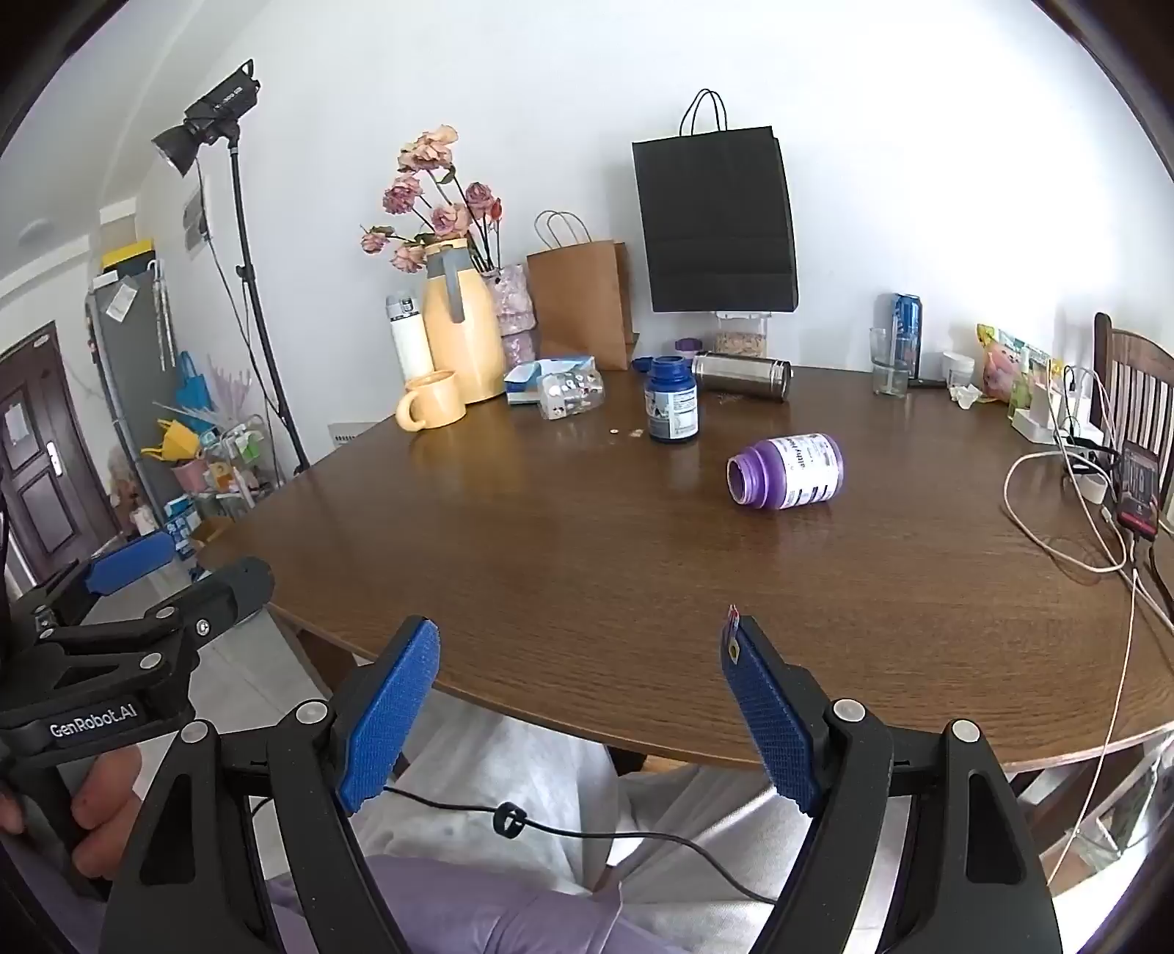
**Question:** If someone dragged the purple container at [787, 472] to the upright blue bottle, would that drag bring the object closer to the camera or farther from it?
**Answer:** Farther

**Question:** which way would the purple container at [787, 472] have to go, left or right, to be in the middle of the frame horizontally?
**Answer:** Left

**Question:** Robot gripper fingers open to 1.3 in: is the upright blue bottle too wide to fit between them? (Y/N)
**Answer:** Y

